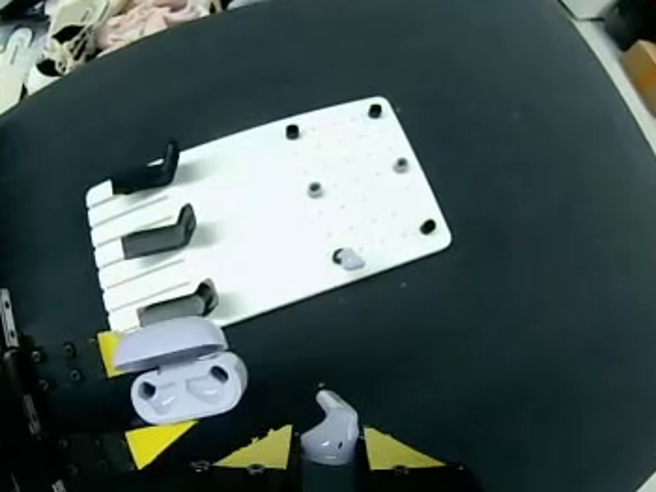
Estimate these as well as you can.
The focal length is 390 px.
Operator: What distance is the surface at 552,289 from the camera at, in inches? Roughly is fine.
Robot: 13 inches or so.
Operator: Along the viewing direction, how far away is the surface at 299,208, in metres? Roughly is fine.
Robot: 0.33 metres or so.
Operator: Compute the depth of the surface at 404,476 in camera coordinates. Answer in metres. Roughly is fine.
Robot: Around 0.08 metres.
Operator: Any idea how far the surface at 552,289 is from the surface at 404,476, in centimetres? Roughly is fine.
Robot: They're about 33 centimetres apart.
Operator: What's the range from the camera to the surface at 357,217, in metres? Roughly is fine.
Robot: Somewhere near 0.33 metres.
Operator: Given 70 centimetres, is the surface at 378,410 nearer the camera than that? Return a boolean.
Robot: true
